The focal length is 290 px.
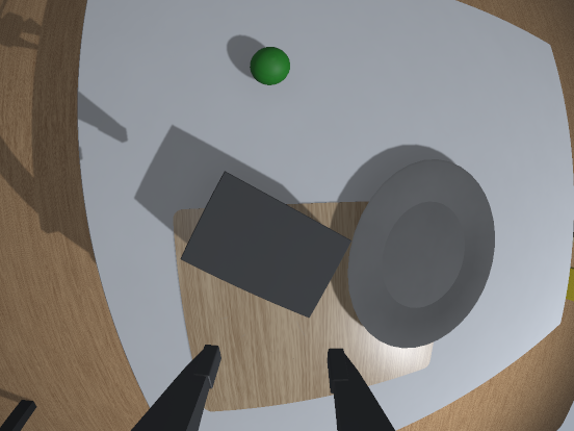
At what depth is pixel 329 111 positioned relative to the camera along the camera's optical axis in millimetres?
317

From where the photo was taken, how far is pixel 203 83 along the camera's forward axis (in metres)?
0.286

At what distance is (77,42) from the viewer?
80.8 centimetres

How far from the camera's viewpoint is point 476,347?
0.411 metres

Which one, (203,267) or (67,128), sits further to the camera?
(67,128)

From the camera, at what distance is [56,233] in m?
0.869

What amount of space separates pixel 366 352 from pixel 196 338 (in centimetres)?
22.6

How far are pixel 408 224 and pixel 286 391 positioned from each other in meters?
0.275

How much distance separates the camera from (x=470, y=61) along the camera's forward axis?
356 mm

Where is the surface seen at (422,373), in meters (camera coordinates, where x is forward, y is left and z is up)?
(0.386, -0.220, -0.258)

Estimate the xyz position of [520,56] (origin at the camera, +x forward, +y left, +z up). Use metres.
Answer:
(0.385, -0.470, 0.328)

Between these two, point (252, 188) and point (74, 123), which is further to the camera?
point (74, 123)

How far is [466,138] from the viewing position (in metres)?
0.362

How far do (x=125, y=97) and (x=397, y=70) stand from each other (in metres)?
0.338

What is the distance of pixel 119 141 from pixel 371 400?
1.058 feet

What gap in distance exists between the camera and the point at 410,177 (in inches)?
12.80
